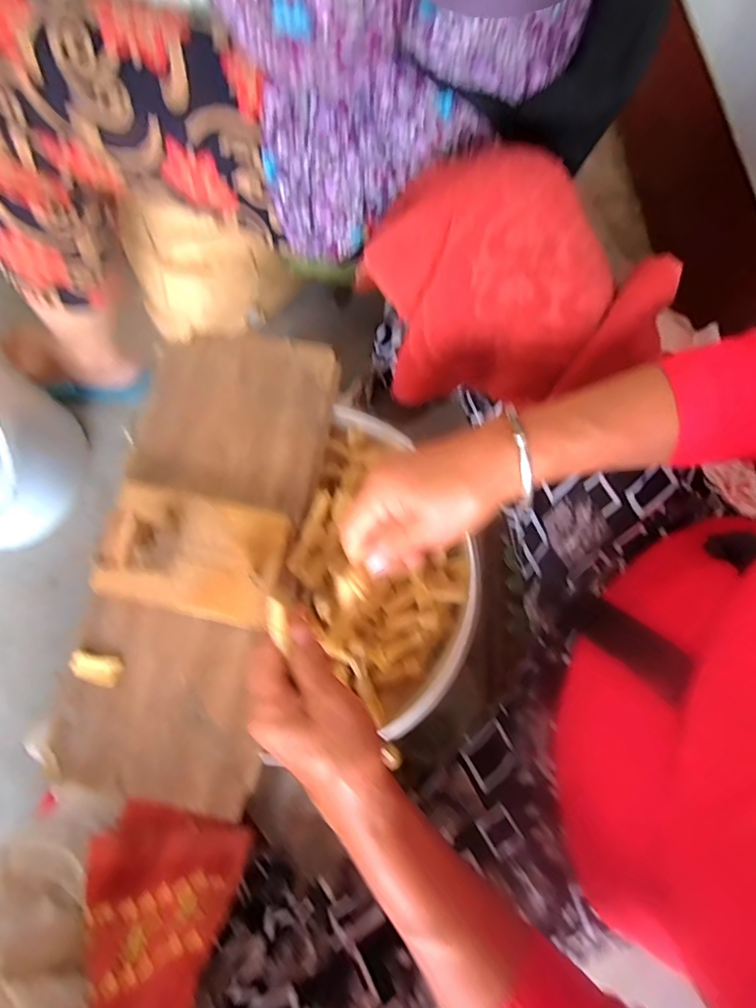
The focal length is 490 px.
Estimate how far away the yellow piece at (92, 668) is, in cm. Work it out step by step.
Edge pixels: (68, 663), (122, 674)
True size ≈ 4.4 cm
Apparent size = sqrt((122 - 68)^2 + (674 - 663)^2) = 55 px
Depth = focal length * true size / apparent size = 490 * 4.4 / 55 = 39.2 cm
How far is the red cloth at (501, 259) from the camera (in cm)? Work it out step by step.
Edge pixels: (360, 269), (681, 269)
True size ≈ 24.3 cm
Apparent size = 681 - 360 = 321 px
Depth = focal length * true size / apparent size = 490 * 24.3 / 321 = 37.1 cm
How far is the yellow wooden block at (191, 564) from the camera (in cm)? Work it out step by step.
Edge pixels: (105, 531), (279, 573)
True size ≈ 14.6 cm
Apparent size = sqrt((279 - 105)^2 + (573 - 531)^2) = 179 px
Depth = focal length * true size / apparent size = 490 * 14.6 / 179 = 40.0 cm
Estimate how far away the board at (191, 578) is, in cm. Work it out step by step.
Edge pixels: (239, 335), (145, 799)
True size ≈ 39.6 cm
Apparent size = sqrt((239 - 145)^2 + (799 - 335)^2) = 473 px
Depth = focal length * true size / apparent size = 490 * 39.6 / 473 = 41.0 cm
